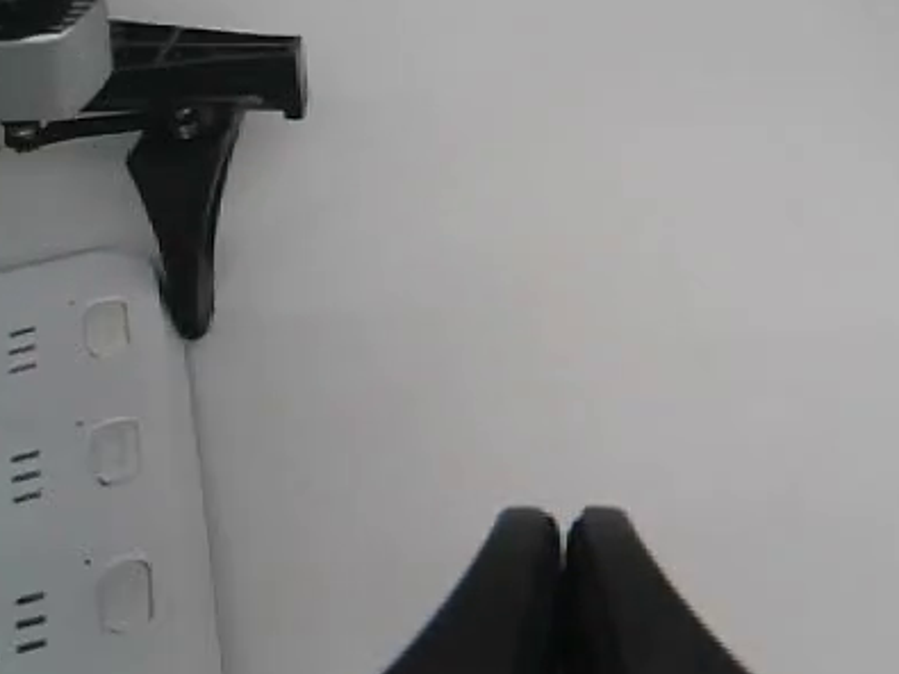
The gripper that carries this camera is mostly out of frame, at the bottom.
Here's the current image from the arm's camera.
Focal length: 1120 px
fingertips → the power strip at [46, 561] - 0.22 metres
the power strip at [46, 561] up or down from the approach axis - down
